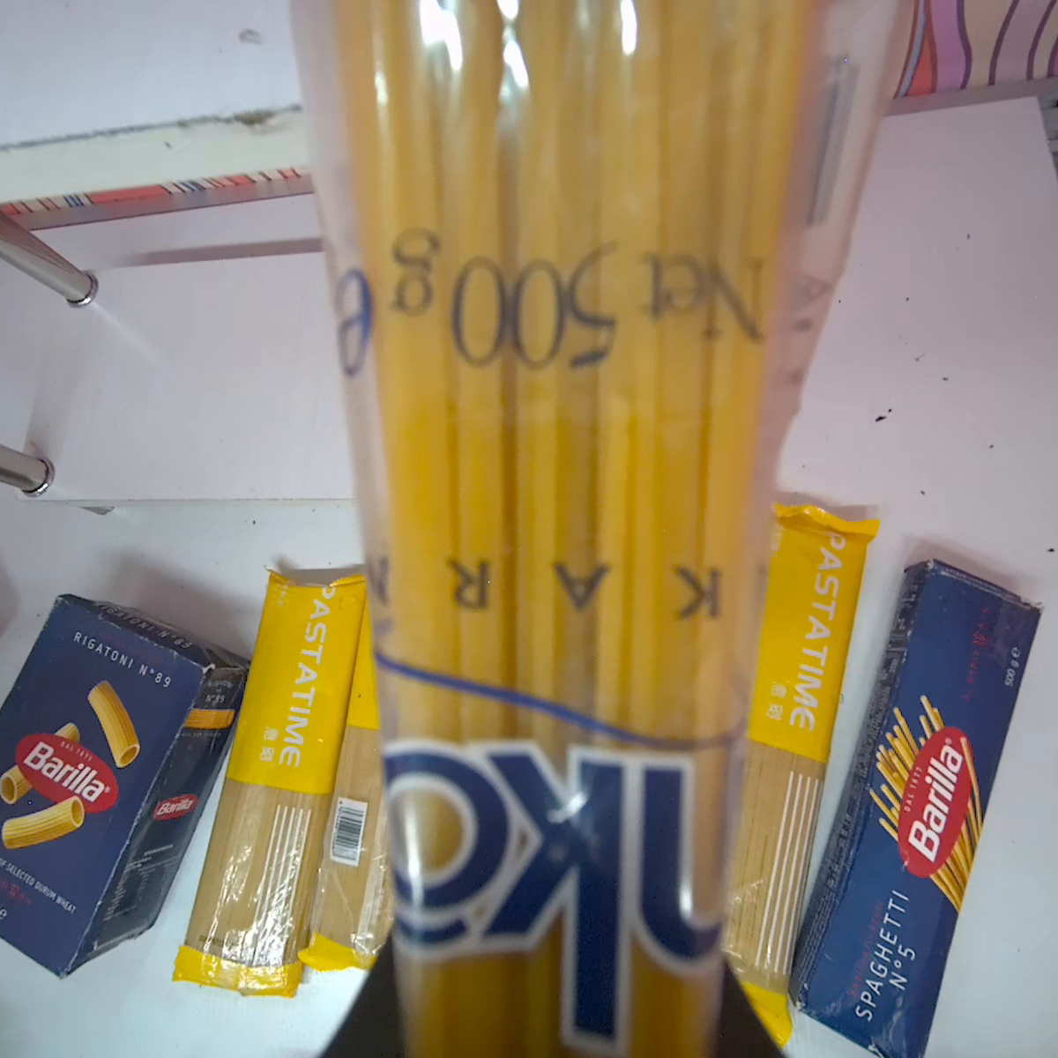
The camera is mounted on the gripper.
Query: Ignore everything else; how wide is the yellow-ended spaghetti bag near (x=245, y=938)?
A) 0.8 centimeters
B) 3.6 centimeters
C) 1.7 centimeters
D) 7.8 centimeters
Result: D
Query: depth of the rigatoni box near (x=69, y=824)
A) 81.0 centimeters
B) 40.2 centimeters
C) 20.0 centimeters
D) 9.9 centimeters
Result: B
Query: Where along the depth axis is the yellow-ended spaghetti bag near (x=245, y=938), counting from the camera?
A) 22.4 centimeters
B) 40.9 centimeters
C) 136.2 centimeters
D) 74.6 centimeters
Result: B
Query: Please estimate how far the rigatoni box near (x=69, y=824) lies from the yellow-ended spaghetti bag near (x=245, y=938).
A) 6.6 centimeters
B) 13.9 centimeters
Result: B
